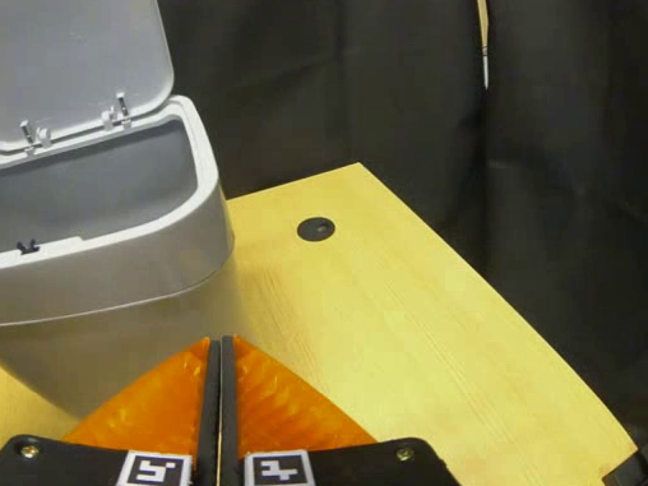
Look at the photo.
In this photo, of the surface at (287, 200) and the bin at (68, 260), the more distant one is the surface at (287, 200).
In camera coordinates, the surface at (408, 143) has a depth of seven hundred five millimetres.
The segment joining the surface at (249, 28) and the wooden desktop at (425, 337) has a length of five hundred four millimetres.
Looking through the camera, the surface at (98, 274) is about one hundred seventy-five millimetres away.
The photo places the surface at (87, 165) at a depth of three hundred eight millimetres.
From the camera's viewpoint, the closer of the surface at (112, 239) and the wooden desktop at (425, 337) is the surface at (112, 239).
